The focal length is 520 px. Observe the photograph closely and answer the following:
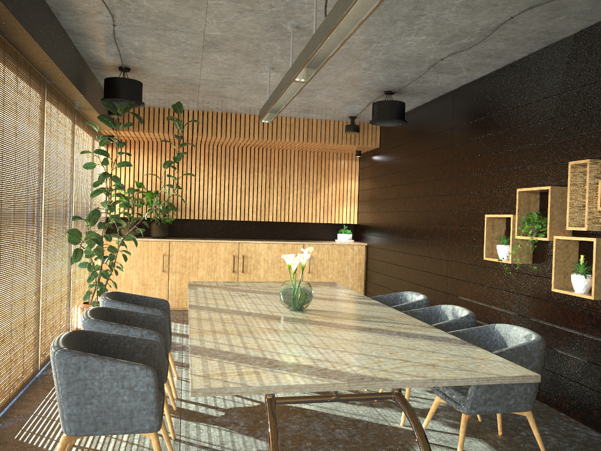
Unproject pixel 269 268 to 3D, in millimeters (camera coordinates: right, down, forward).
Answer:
(-584, 802, 9676)

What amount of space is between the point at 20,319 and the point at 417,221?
5.44 metres

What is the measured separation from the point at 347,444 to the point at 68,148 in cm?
490

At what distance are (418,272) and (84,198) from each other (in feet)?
16.6

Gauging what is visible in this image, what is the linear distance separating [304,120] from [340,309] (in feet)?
17.6

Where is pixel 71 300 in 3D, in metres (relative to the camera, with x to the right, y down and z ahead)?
(-3.04, 1.00, 6.93)

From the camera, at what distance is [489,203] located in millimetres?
6031

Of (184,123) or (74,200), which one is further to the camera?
(184,123)

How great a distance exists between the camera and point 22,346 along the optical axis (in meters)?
4.86

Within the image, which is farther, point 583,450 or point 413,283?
point 413,283

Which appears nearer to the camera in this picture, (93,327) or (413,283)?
(93,327)

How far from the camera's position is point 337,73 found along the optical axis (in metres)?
6.32

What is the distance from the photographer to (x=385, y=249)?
359 inches

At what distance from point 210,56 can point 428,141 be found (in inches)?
136

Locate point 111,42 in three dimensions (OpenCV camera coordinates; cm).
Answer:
(-197, -191, 545)

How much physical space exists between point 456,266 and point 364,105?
2924mm

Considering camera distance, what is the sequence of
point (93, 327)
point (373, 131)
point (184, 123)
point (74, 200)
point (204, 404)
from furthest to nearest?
point (373, 131)
point (184, 123)
point (74, 200)
point (204, 404)
point (93, 327)

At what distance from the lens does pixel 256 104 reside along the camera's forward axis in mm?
8205

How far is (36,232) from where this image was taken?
5.41 meters

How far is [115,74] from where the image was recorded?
263 inches

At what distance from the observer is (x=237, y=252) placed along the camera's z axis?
954 cm

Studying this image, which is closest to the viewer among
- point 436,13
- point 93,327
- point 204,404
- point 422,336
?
point 422,336

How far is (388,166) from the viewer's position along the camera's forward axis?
29.8 feet
